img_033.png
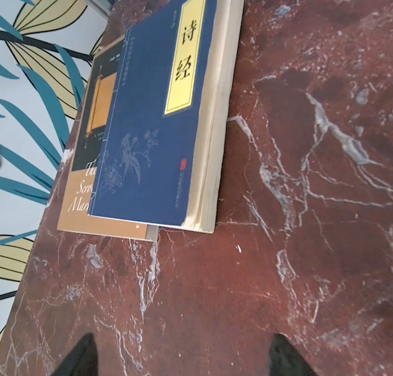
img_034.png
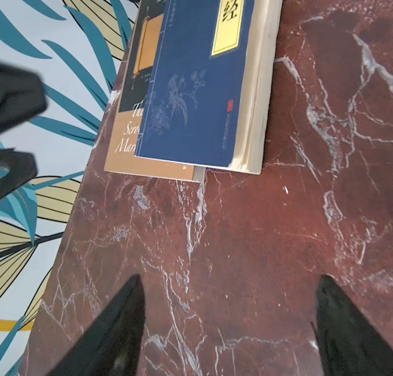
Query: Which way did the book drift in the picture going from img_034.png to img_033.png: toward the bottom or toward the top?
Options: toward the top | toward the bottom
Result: toward the bottom
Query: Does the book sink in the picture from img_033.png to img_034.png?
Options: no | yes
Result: no
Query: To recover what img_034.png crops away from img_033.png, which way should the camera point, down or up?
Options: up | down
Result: up
